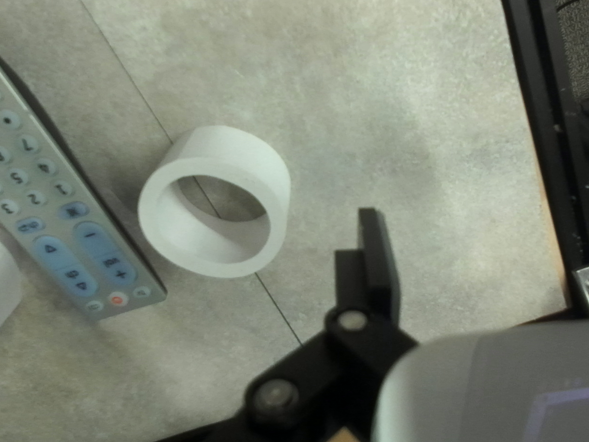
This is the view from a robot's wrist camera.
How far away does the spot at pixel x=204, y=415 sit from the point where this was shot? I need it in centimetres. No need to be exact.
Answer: Roughly 36 centimetres.
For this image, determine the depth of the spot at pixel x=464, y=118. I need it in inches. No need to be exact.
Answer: Roughly 9 inches.
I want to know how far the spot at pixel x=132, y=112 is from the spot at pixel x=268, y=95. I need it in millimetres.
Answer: Roughly 65 millimetres.
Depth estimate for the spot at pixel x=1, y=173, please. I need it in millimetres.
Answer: Roughly 238 millimetres.
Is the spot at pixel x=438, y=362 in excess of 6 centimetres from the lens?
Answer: Yep.
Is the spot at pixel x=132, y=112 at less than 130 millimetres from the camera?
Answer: Nope.
